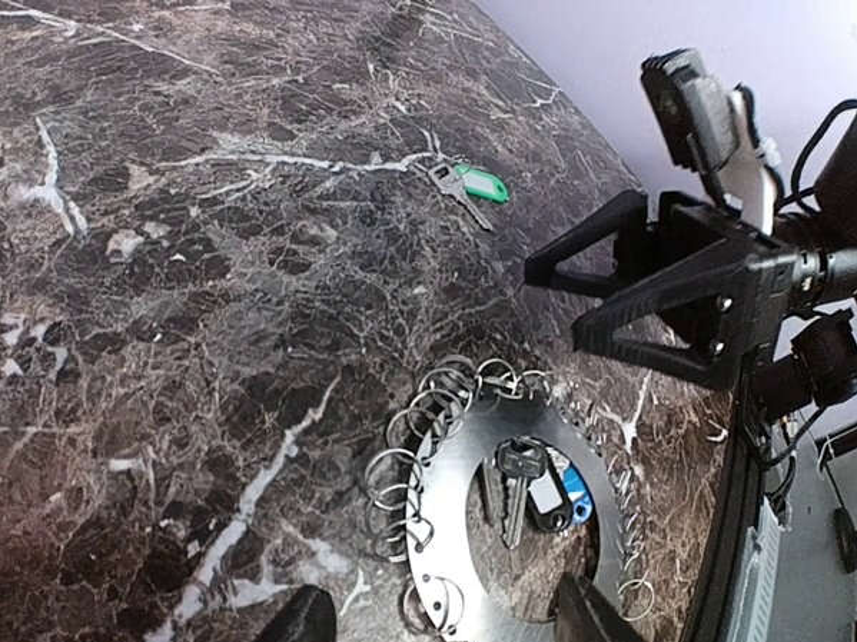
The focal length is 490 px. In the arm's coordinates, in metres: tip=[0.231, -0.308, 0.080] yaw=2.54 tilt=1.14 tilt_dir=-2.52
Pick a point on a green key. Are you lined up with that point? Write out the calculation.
Green key: at (482, 185)
Spot straight below the gripper: (319, 614)
Error right in the image: about 0.080 m
Error up in the image: about 0.260 m
Image right, in the arm's axes = (cos(yaw), sin(yaw)) = (cos(2.54), sin(2.54)) = (-0.824, 0.566)
Image up, in the arm's axes = (-sin(yaw), cos(yaw)) = (-0.566, -0.824)
Move = error right * image right + error up * image up = 0.080 * (-0.824, 0.566) + 0.260 * (-0.566, -0.824) = (-0.213, -0.169) m
New position = tip + move = (0.231, -0.308) + (-0.213, -0.169) = (0.018, -0.477) m
Length of the move = sqrt((-0.213)^2 + (-0.169)^2) = 0.272 m
Lined up (within 0.02 m)? 0.272 >= 0.02, so no
